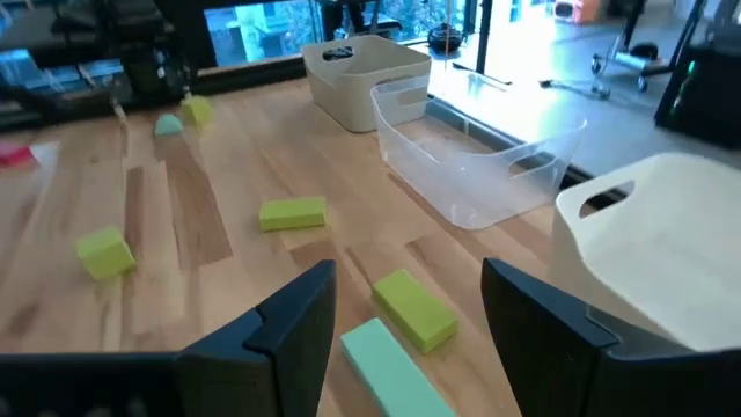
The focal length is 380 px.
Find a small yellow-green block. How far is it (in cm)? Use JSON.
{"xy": [296, 213], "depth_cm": 35.2}
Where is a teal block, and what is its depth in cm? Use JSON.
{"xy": [408, 397], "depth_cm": 20.8}
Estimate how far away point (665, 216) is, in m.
0.295
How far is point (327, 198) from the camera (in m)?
0.396
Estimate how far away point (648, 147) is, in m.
2.240
